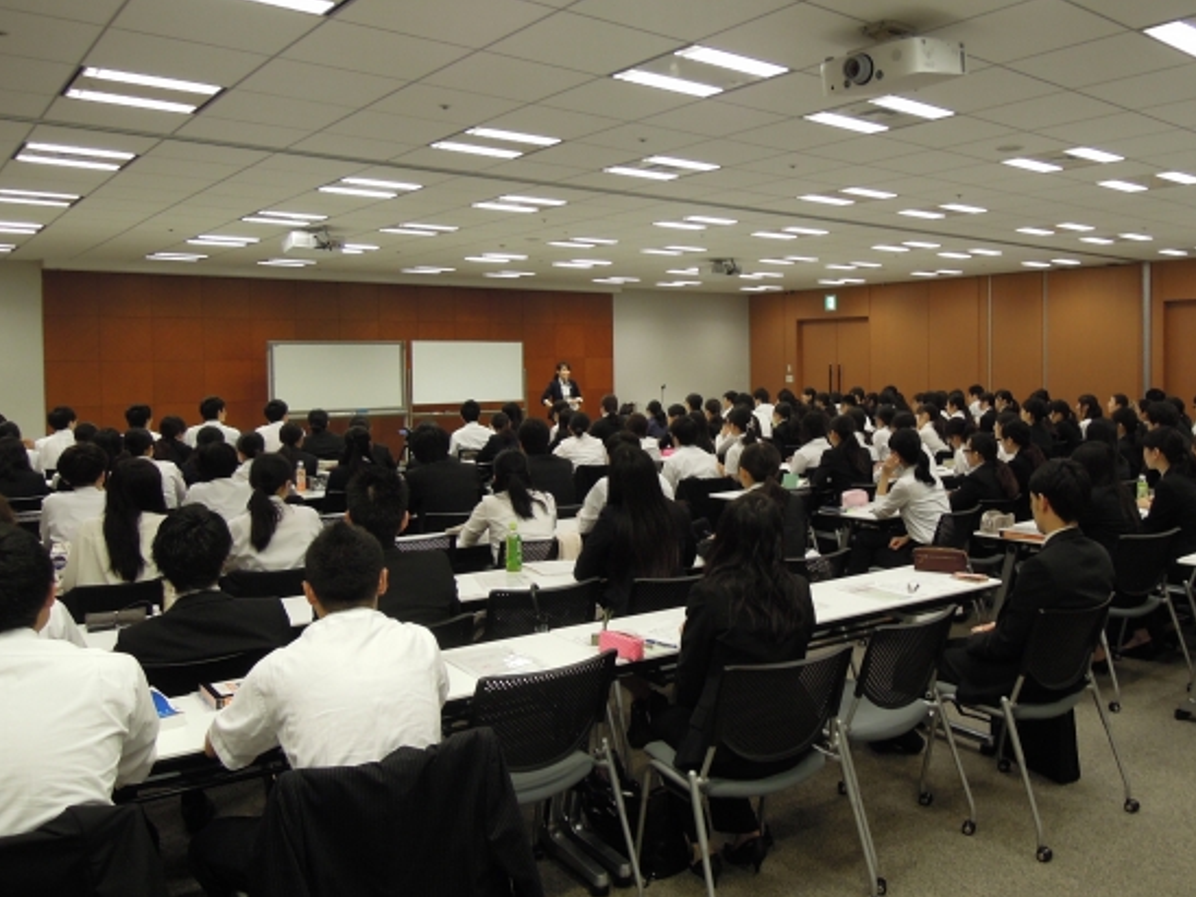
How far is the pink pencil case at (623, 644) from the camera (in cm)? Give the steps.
Opposite edges: (598, 639), (644, 651)
True span ≈ 15.7 cm
Span in the image = √((644 - 598)² + (651 - 639)²) = 48 px
Focal length ≈ 980 px
Distance = focal length · true span / span in the image = 980 · 15.7 / 48 = 320.5 cm
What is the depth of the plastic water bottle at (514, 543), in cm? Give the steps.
Opposite edges: (513, 521), (513, 573)
True span ≈ 23.1 cm
Span in the image = 573 - 521 = 52 px
Distance = focal length · true span / span in the image = 980 · 23.1 / 52 = 435.3 cm
